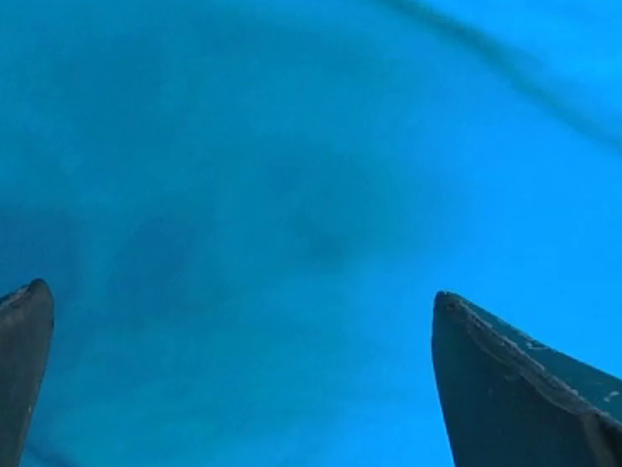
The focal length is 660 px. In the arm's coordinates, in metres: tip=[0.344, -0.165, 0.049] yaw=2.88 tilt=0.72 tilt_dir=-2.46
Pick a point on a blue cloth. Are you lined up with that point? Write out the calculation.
Blue cloth: pixel (273, 78)
Where the gripper would land, going straight down: (182, 250)
Offset right in the image ≈ 0.026 m
Offset up in the image ≈ 0.045 m
Image right, in the arm's axes = (cos(yaw), sin(yaw)) = (cos(2.88), sin(2.88)) = (-0.966, 0.259)
Image up, in the arm's axes = (-sin(yaw), cos(yaw)) = (-0.259, -0.966)
Move = offset right × image right + offset up × image up = 0.026 × (-0.966, 0.259) + 0.045 × (-0.259, -0.966) = (-0.037, -0.037) m
New position = tip + move = (0.344, -0.165) + (-0.037, -0.037) = (0.307, -0.202) m
Distance to move = √((-0.037)² + (-0.037)²) = 0.052 m
Lined up (within 0.02 m)? 0.052 ≥ 0.02, so no
